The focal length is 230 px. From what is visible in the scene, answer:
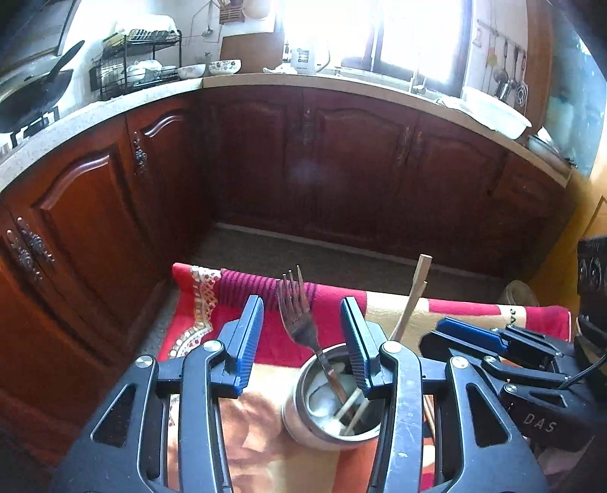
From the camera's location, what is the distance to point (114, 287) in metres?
0.53

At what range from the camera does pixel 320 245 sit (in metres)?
1.15

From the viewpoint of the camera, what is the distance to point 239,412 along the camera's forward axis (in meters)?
0.22

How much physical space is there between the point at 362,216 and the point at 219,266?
0.67 meters

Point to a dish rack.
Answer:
(137, 61)

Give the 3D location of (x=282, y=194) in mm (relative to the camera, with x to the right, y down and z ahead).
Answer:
(-76, -230, 986)

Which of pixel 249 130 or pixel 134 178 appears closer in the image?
pixel 134 178

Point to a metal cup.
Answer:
(326,425)

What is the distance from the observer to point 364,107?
672mm

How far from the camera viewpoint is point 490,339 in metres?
0.11

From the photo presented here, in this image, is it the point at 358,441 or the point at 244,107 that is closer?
the point at 358,441

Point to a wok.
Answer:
[34, 95]

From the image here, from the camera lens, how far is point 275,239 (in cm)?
116.7

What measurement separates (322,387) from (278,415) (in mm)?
109

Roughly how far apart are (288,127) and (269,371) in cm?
78.8

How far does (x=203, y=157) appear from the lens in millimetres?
905

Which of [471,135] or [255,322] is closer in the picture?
[255,322]

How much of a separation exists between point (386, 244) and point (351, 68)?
99.0 cm

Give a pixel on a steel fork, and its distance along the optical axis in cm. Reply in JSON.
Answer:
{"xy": [300, 319], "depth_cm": 15.5}

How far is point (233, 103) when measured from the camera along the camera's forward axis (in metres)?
0.73

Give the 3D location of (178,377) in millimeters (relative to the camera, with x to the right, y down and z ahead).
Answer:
(-41, 43, 62)
